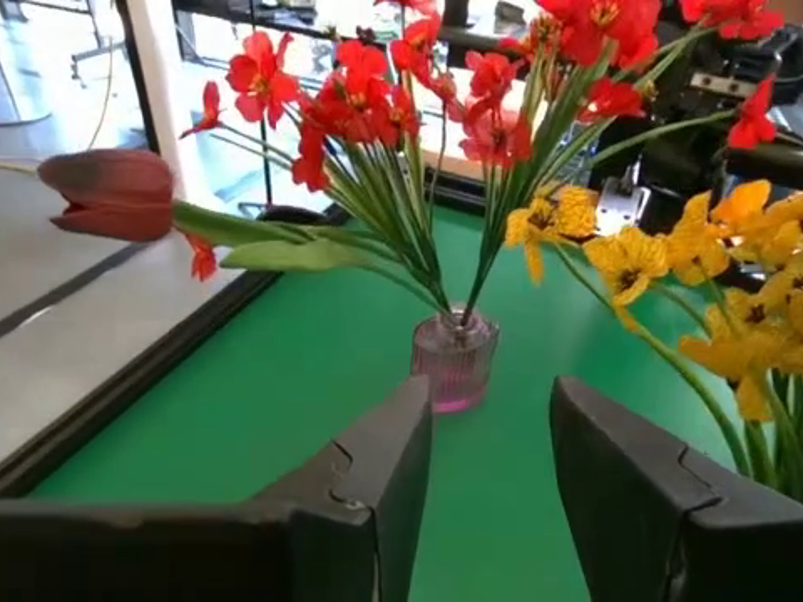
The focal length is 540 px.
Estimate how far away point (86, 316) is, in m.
1.67
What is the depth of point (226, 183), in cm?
246.2
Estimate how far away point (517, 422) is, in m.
0.43
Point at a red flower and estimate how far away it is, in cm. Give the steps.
Pixel: (266, 89)
Edge pixels: (229, 85), (288, 75)
Apparent span = √((288 - 229)² + (85 - 75)²) = 60 px
Real span ≈ 3.1 cm
Distance from the camera = focal length · real span / apparent span = 540 · 3.1 / 60 = 27.9 cm
